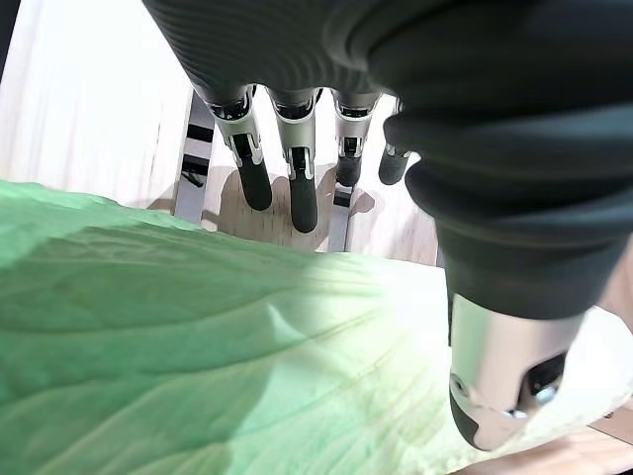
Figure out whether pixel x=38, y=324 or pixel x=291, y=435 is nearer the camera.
pixel x=38, y=324

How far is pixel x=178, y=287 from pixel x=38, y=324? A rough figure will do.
31 millimetres

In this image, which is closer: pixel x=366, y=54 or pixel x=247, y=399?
pixel x=366, y=54

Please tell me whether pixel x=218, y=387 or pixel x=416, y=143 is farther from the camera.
pixel x=218, y=387

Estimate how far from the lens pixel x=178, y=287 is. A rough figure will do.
90 millimetres

